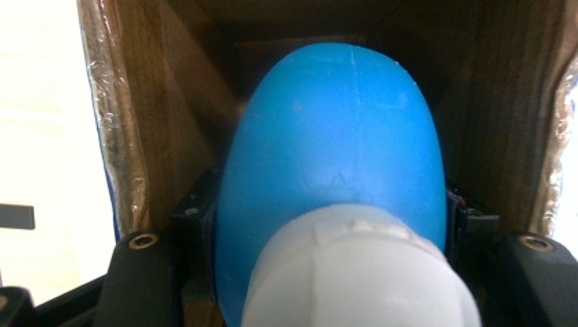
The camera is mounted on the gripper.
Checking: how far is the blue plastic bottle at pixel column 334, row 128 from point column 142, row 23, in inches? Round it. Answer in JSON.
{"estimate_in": 2}

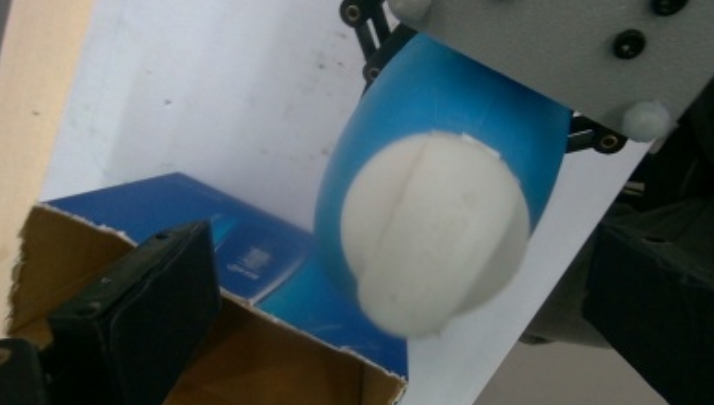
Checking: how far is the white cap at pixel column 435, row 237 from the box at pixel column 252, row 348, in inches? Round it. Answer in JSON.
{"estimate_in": 13}

